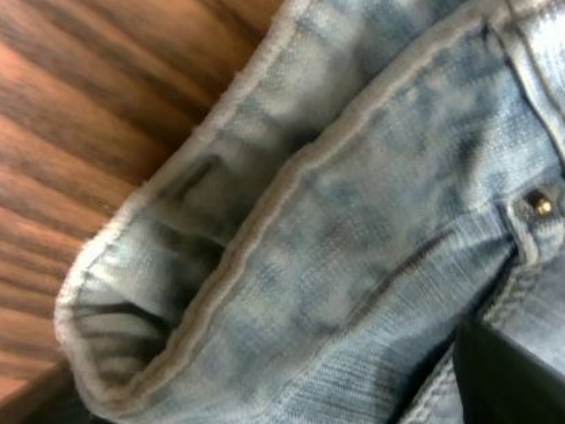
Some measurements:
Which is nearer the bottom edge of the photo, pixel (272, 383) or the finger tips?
pixel (272, 383)
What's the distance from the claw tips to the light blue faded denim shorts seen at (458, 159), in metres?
0.049
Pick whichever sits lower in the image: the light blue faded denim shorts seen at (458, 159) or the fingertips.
the fingertips
